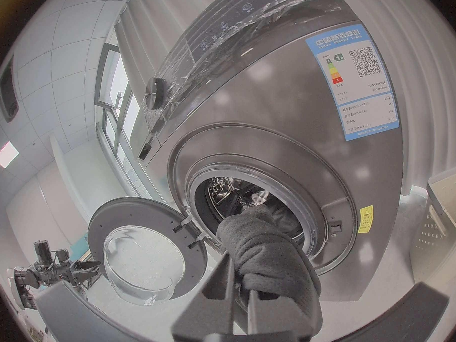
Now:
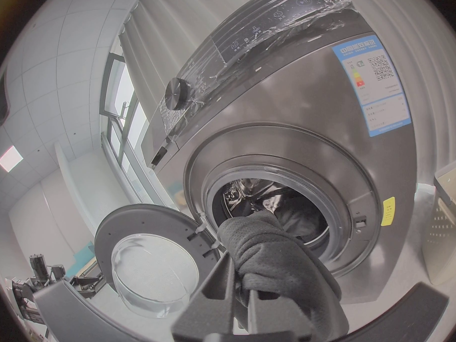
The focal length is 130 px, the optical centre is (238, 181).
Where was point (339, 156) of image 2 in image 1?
[311, 160]
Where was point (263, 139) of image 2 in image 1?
[234, 139]
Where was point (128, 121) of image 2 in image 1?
[123, 111]
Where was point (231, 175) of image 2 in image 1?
[209, 173]
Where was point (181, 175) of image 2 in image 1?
[165, 171]
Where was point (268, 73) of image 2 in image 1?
[236, 71]
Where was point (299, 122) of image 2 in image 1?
[268, 123]
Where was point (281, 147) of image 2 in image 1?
[252, 148]
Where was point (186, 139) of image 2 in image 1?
[167, 136]
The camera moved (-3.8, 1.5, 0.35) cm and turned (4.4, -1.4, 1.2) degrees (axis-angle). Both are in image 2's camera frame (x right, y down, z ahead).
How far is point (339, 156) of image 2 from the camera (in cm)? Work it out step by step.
In image 1: (311, 160)
Lens distortion: too large to triangulate
Estimated depth ≈ 13.8 cm
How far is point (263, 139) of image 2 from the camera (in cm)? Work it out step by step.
In image 1: (234, 139)
Lens distortion: small
Corrected for the turn = (234, 139) rotated by (-4.4, 1.4, -1.2) degrees = (236, 150)
Parallax in x = 236 - 263 = -27 px
Pixels from centre = 236 - 238 = -2 px
Depth = (focal length × move right - pixels from centre × move ahead) / parallax = (130 × (-3.8) - (-2) × 0.35) / (-27) = (-494 - (-0.7)) / (-27) = -493.3 / (-27) = 18.3 cm
